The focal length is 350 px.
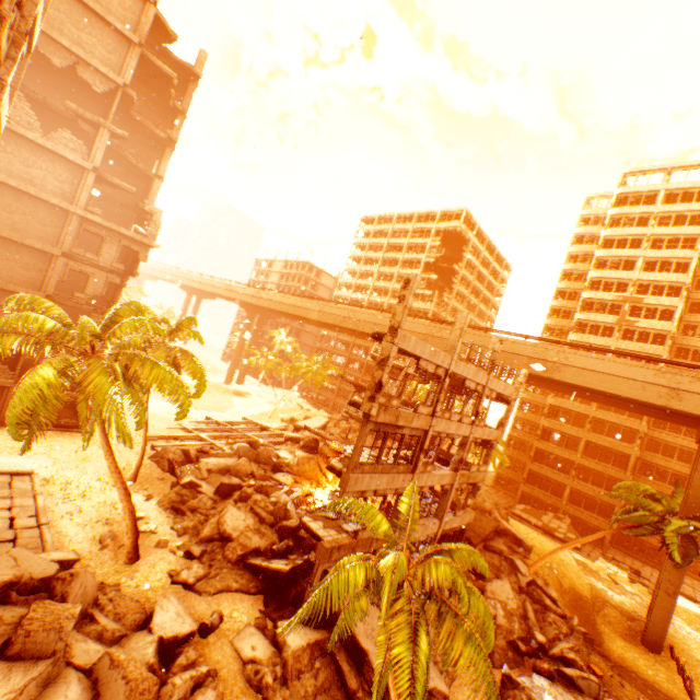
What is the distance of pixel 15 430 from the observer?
37.8 ft

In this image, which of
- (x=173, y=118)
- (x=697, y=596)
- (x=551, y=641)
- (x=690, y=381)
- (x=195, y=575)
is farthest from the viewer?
(x=697, y=596)

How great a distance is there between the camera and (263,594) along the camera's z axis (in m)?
16.1

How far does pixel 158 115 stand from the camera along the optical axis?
32656 mm

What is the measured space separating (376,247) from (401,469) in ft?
213

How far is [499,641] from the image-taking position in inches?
689

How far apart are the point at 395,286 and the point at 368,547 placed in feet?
179

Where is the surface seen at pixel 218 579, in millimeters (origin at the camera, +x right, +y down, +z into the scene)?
(-5843, 10158, 15516)

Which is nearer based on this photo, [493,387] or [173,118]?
[493,387]

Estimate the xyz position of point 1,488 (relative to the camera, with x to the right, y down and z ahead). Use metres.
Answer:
(-16.84, 6.69, 16.92)

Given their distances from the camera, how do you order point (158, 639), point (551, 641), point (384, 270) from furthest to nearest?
point (384, 270), point (551, 641), point (158, 639)

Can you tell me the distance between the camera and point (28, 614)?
8992mm

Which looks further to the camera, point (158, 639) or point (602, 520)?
point (602, 520)

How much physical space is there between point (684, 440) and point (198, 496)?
52285 millimetres

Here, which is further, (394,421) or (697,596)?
(697,596)

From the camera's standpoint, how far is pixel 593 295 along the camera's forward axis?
1821 inches

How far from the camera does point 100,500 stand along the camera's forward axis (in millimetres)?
18766

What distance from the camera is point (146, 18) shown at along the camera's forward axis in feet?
79.6

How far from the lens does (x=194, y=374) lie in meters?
23.2

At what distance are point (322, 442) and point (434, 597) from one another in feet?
89.9

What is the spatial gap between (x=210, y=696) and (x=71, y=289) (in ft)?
114

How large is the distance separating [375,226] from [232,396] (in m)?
45.4

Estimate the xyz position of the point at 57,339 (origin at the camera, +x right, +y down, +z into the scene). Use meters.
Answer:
(-11.68, -0.41, 13.98)
